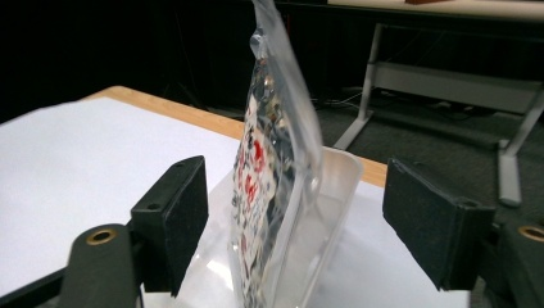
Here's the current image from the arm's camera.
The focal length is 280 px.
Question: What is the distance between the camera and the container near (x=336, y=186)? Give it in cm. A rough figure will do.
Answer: about 30 centimetres

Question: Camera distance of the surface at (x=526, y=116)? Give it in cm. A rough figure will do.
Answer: about 128 centimetres

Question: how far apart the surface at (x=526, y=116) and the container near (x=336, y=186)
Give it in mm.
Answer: about 1498 millimetres

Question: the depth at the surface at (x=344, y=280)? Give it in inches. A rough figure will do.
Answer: about 11 inches

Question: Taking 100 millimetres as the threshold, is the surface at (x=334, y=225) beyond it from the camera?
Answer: yes

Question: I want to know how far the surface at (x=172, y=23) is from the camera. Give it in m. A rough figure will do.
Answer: about 1.40 metres

